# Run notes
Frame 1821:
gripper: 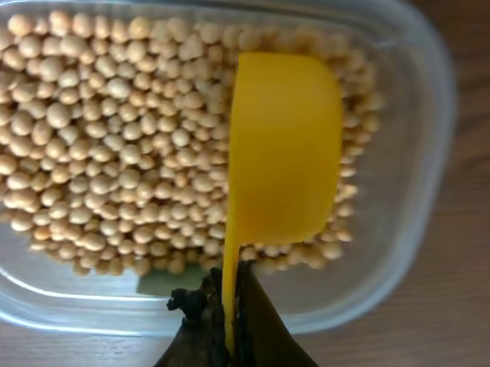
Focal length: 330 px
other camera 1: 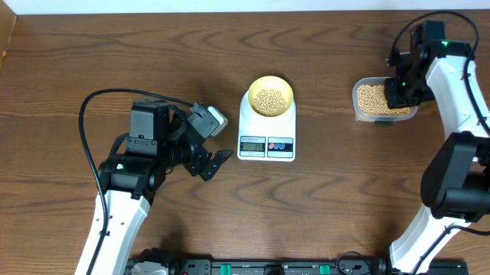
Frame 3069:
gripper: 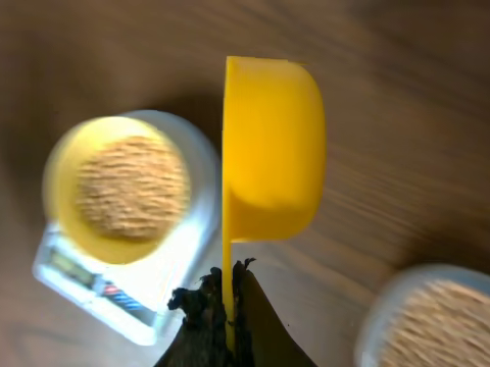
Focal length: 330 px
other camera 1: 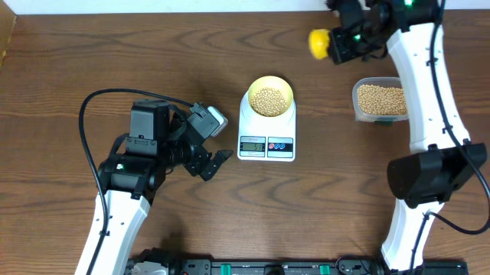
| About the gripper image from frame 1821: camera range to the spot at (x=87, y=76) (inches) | 4.0 |
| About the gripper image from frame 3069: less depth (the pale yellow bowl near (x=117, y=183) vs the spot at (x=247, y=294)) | spot at (x=247, y=294) |
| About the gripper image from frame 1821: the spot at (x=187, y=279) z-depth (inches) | 5.1 |
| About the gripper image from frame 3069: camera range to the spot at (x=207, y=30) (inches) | 12.8 |
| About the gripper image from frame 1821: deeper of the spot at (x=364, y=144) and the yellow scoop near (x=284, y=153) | spot at (x=364, y=144) |
